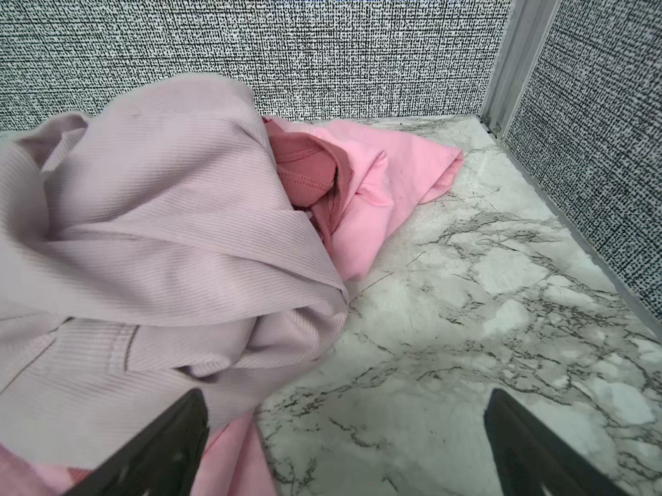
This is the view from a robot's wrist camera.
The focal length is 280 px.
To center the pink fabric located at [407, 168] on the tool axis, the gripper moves 5.7 cm right and 2.8 cm up.
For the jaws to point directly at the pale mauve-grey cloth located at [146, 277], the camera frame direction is up.
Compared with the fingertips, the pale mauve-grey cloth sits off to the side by 8.2 cm left.
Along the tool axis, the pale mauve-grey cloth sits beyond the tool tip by 3.9 cm.
